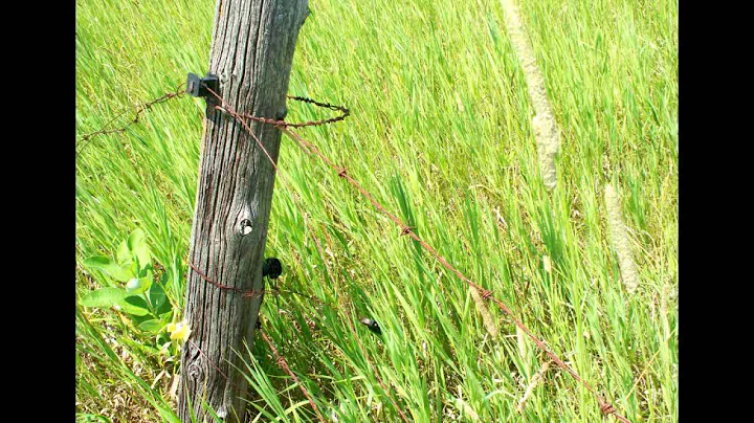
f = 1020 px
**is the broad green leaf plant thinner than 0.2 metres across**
yes

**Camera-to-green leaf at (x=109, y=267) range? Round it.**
About 1.6 metres.

